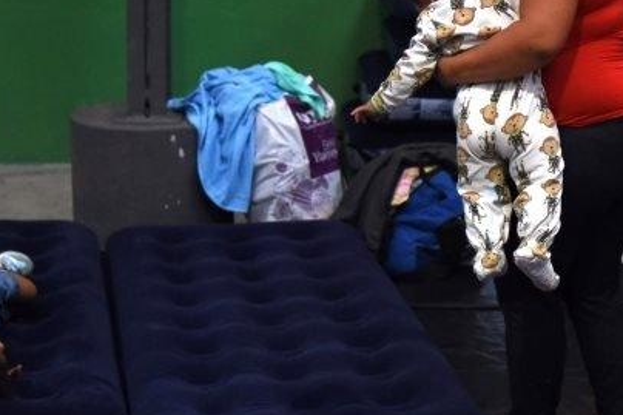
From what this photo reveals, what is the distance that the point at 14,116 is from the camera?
6.22 m

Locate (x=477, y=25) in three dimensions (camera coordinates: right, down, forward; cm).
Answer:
(35, -38, 348)

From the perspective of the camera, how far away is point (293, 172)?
5238mm

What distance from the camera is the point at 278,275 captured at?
4452 mm

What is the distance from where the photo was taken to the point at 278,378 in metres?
3.85

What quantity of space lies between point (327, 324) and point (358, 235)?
0.76 meters

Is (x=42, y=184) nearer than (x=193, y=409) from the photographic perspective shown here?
No

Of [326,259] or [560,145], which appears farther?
[326,259]

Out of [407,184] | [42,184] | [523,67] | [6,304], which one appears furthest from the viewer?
[42,184]

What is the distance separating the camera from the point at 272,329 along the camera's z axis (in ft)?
13.5

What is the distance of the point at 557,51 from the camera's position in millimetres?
3316

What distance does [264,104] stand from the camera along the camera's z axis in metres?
5.30

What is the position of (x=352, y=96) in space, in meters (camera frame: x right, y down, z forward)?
(0.15, -0.42, 6.29)

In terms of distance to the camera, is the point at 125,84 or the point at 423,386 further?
the point at 125,84

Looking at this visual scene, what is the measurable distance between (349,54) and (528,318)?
2.78 metres

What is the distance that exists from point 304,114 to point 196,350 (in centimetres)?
149

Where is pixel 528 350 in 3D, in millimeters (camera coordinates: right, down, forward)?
(470, 311, 3634)

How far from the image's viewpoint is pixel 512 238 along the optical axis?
354 centimetres

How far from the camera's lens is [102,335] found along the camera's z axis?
405 centimetres

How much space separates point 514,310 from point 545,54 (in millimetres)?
613

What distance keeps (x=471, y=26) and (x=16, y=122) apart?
310cm

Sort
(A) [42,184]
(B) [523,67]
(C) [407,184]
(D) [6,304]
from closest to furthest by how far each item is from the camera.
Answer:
(B) [523,67] < (D) [6,304] < (C) [407,184] < (A) [42,184]

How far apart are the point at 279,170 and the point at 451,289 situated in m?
0.70
